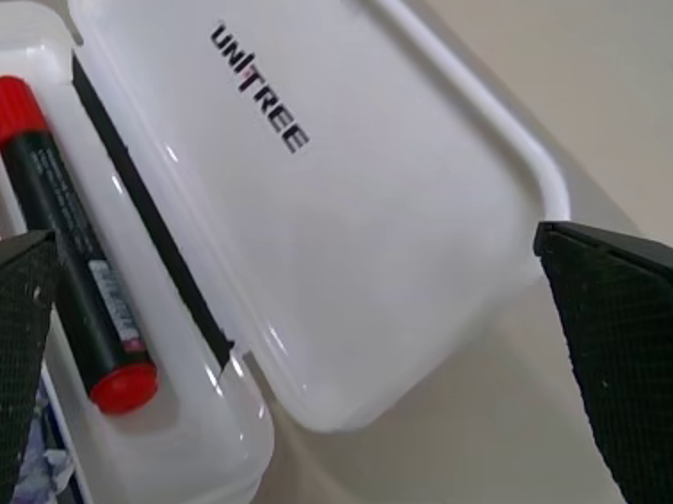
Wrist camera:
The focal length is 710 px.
(1) From where this photo was taken, how far away is point (x=38, y=50) in mm?
Solution: The depth is 257mm.
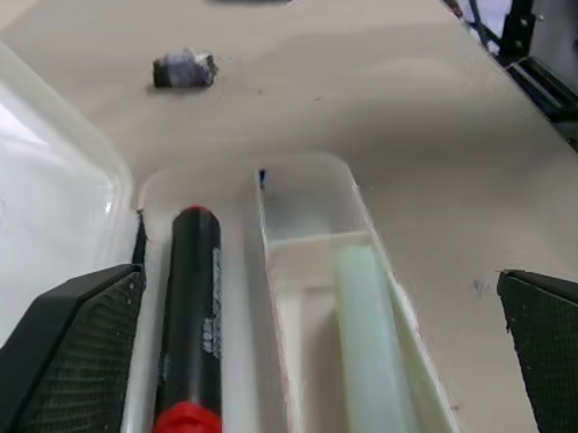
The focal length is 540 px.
(2) From where this photo was taken, how far away is point (x=561, y=409) in mm?
Solution: The depth is 79mm.
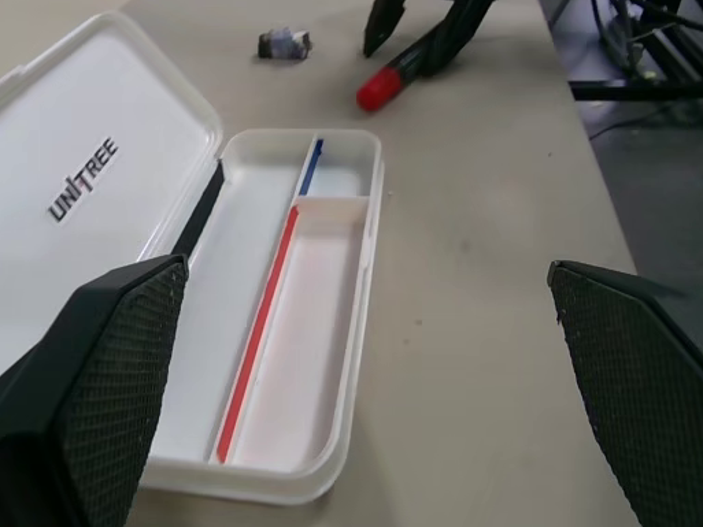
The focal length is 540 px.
(3) From where this photo was taken, how far away is point (x=354, y=505) in mm?
Solution: The depth is 176mm.
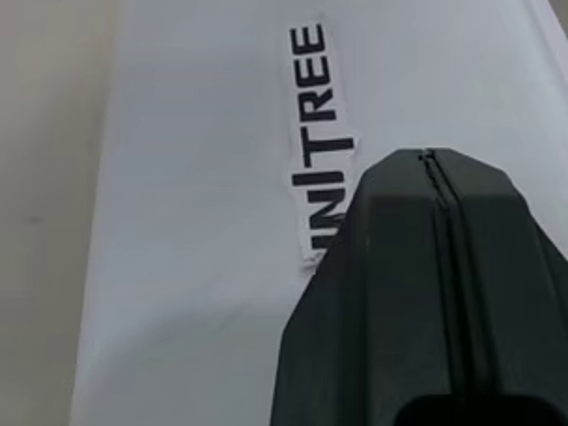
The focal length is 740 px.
(4) From where this photo was taken, how far away is point (x=152, y=301) in mm?
Solution: The depth is 117mm.
